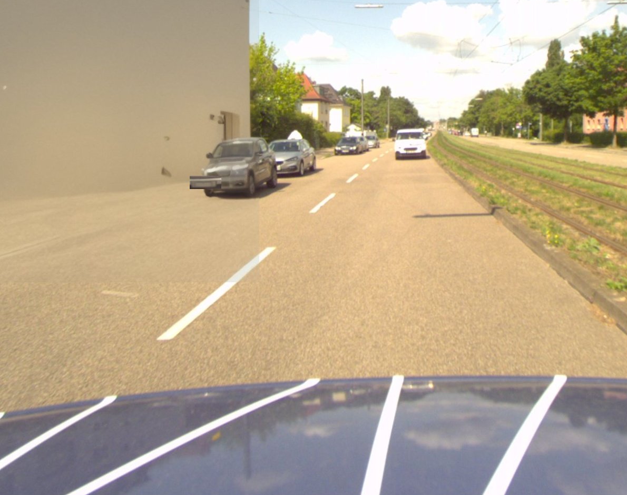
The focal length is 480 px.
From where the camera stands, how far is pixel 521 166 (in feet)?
65.9

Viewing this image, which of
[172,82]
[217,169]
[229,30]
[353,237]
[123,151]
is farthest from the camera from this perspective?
[229,30]

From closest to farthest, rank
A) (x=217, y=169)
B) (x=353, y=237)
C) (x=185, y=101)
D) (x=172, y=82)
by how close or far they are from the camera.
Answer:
1. (x=353, y=237)
2. (x=217, y=169)
3. (x=172, y=82)
4. (x=185, y=101)

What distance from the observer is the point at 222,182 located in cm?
1196

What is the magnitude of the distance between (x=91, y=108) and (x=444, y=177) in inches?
589

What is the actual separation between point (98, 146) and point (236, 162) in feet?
39.7

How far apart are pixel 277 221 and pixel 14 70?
42.6ft

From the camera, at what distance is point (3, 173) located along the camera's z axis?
535 inches

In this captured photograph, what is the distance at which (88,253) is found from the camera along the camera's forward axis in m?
8.32

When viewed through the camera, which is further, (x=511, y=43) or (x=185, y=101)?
(x=185, y=101)

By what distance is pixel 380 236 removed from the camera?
25.8 feet

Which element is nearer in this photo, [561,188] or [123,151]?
[561,188]

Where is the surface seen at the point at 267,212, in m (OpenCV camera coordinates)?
(-0.93, -0.83, 11.19)

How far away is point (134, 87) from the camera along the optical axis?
78.8 feet

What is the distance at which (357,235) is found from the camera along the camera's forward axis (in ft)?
26.6

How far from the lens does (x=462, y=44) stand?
2363 centimetres

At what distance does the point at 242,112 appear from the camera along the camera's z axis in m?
32.9

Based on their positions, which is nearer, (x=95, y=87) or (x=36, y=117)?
(x=36, y=117)

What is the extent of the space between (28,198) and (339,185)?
8.40 m

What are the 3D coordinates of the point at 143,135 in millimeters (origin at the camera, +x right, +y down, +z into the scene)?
(-8261, -5760, 25350)

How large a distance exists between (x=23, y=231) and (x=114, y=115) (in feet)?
49.0

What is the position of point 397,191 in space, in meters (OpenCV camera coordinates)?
(2.42, -1.54, 13.27)

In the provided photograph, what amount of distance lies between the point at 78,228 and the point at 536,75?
5787 cm
